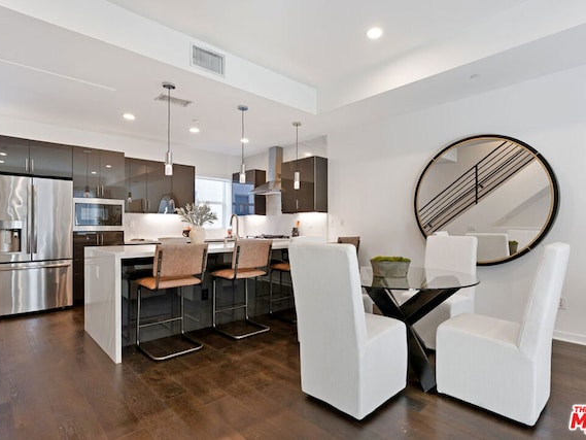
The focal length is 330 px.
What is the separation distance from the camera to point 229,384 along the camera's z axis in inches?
92.9

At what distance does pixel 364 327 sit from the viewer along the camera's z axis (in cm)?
189

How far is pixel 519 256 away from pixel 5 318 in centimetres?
605

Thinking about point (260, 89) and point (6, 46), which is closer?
point (6, 46)

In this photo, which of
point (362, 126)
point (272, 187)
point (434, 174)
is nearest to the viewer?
point (434, 174)

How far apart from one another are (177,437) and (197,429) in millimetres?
113

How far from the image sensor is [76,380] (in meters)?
2.41

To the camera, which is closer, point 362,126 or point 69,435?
point 69,435

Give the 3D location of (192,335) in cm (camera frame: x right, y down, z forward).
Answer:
(-104, 119, 339)

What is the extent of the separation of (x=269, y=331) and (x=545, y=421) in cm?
235

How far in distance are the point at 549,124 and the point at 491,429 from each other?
299 centimetres

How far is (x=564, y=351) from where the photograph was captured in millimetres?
2995

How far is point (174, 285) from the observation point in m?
2.94

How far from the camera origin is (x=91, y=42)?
2686 millimetres

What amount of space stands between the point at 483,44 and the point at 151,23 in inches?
117

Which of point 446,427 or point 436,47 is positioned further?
point 436,47

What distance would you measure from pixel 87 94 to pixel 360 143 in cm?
365

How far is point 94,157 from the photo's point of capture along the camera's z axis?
16.4 ft

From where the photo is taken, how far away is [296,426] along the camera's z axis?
1.87 metres

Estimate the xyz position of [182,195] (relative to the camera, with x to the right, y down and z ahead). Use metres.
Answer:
(-2.10, -0.47, 6.26)

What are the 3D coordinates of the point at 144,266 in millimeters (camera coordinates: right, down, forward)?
(-1520, 475, 3371)

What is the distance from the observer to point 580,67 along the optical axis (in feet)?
10.5

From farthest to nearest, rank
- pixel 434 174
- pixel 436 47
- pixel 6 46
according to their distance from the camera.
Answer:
1. pixel 434 174
2. pixel 436 47
3. pixel 6 46
